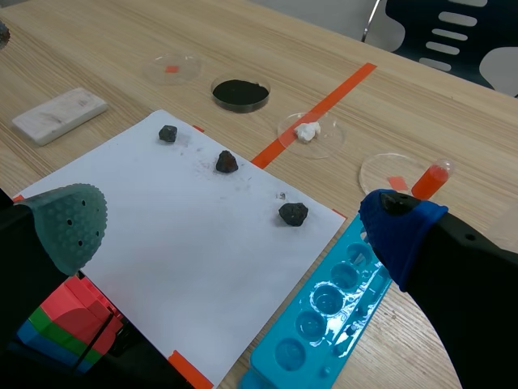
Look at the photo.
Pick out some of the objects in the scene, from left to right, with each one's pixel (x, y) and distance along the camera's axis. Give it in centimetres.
- dark rock: [167, 134]; 39.4 cm
- orange tape strip: [169, 69]; 51.4 cm
- clear petri dish: [175, 68]; 51.7 cm
- orange tape strip: [176, 360]; 25.2 cm
- white paper sheet: [198, 258]; 30.8 cm
- dark rock: [226, 163]; 36.9 cm
- black powder: [238, 96]; 47.1 cm
- orange tape strip: [276, 147]; 41.0 cm
- dark rock: [294, 214]; 32.8 cm
- white crumpled lump: [305, 132]; 41.3 cm
- blue test tube rack: [312, 341]; 19.9 cm
- clear petri dish: [332, 138]; 42.7 cm
- clear petri dish: [378, 171]; 39.1 cm
- orange tape strip: [397, 183]; 37.9 cm
- black chair: [427, 35]; 107.4 cm

